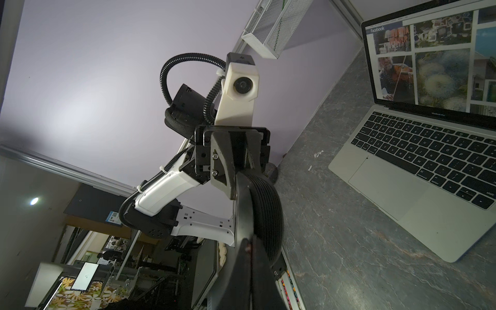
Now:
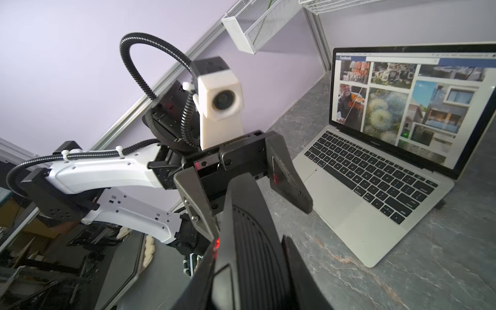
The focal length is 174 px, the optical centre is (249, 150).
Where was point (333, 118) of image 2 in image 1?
[379, 97]
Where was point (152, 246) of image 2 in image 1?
[224, 248]
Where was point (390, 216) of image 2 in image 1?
[471, 200]
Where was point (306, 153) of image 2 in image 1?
[353, 141]
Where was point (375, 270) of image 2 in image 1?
[459, 265]
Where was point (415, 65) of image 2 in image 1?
[471, 12]
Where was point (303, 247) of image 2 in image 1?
[365, 242]
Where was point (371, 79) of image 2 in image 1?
[415, 44]
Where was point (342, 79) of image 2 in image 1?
[378, 53]
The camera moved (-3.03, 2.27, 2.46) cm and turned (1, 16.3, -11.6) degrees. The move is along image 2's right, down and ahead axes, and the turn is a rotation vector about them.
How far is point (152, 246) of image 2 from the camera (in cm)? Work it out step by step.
Same point in image 1: (224, 248)
Lens distortion: small, but non-square pixels can throw off triangulation
Depth by eye: about 73.9 cm
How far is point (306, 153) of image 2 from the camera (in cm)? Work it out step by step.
Same point in image 1: (353, 141)
Lens distortion: small
Without the rotation = (353, 141) rotated by (-1, -16.3, 11.6) degrees = (294, 159)
Disparity in x = 294 - 306 = -12 px
Pixels from centre = 294 - 249 = 45 px
Depth = (focal length * move right - pixels from centre * move ahead) / disparity = (174 * (-3.03) - 45 * 2.46) / (-12) = (-527.22 - 110.7) / (-12) = -637.92 / (-12) = 53.2 cm
